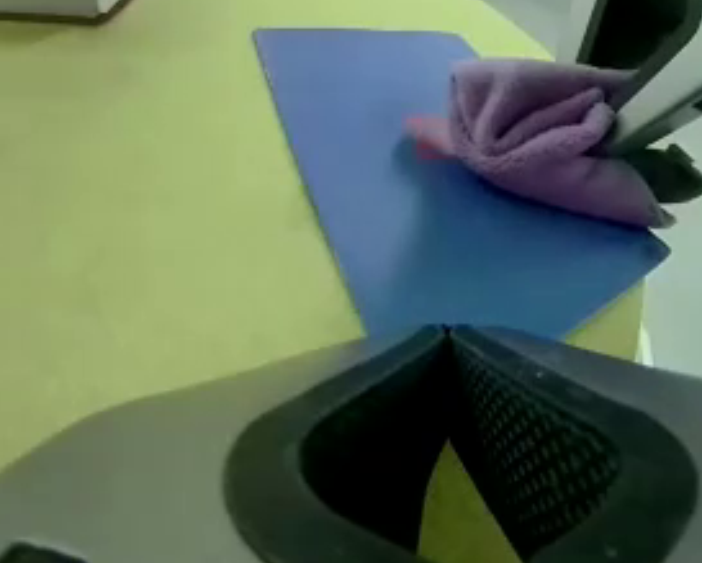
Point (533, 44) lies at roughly 0.273 metres from the camera.
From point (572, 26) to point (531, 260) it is 0.119 metres.
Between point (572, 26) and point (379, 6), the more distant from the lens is point (379, 6).
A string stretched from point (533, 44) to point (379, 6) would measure 0.148 metres.
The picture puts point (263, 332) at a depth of 0.120 metres.
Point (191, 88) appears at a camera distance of 0.165 metres.
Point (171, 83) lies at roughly 0.165 metres from the camera.
